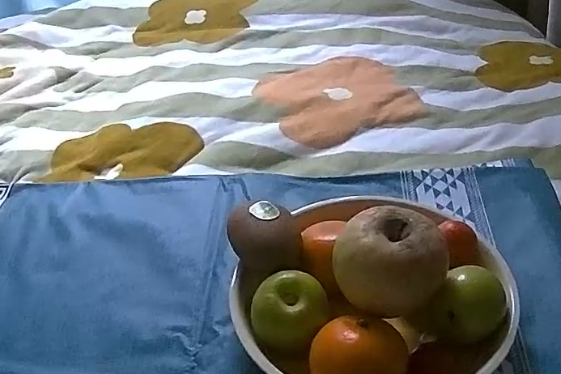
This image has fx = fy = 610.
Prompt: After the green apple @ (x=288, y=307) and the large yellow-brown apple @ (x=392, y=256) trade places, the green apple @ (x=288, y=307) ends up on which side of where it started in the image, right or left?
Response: right

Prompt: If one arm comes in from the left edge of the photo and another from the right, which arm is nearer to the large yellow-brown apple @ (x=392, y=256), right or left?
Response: right

